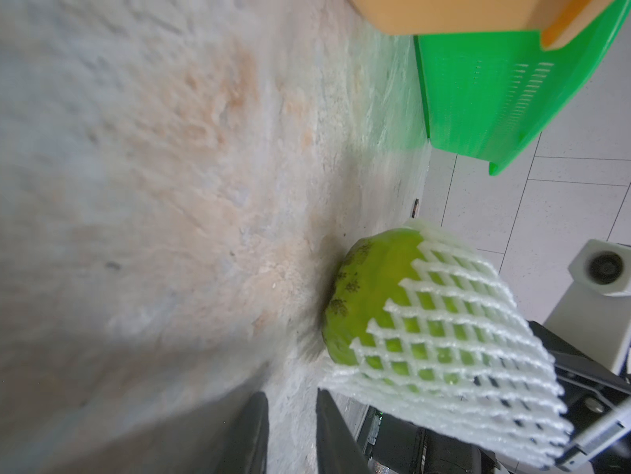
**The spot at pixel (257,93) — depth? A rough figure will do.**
around 6cm

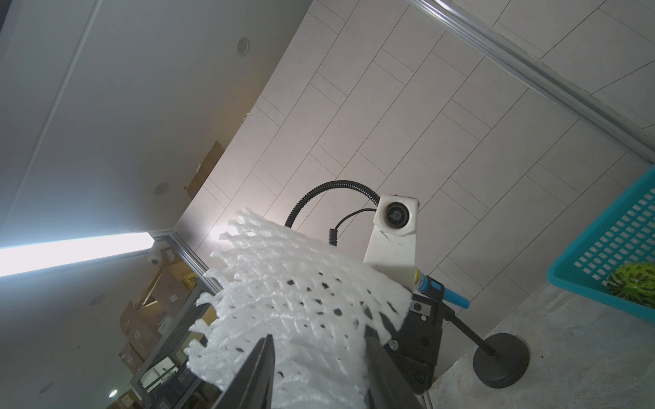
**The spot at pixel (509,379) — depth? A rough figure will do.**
around 44cm

